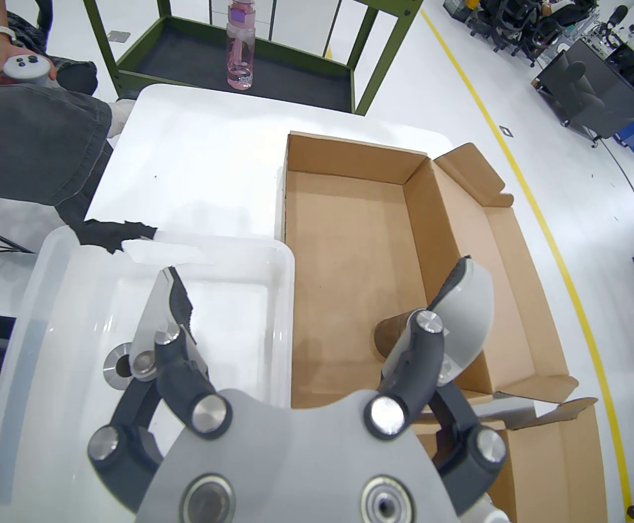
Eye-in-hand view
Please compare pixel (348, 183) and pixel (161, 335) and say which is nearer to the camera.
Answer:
pixel (161, 335)
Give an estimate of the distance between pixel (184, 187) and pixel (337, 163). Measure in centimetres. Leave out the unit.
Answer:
22.3
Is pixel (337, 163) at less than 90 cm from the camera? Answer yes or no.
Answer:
yes
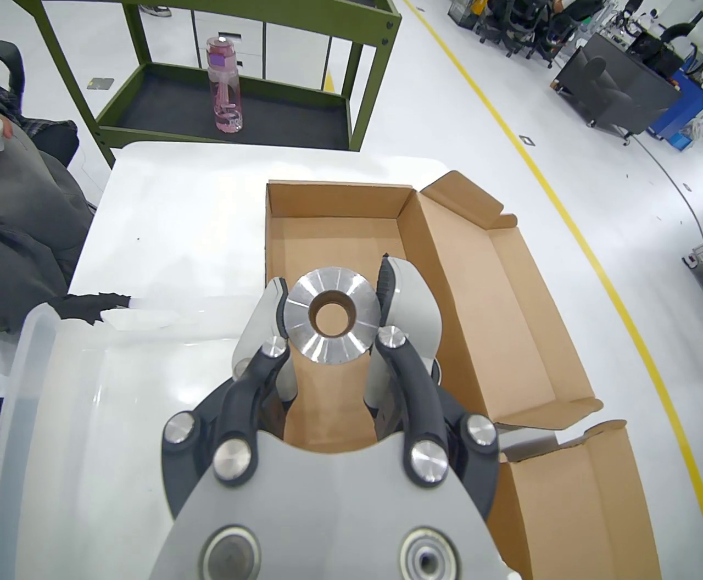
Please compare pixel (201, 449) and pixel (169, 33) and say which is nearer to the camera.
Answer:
pixel (201, 449)
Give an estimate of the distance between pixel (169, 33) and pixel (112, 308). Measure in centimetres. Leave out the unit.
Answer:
264.4
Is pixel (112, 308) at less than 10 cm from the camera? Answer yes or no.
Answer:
no
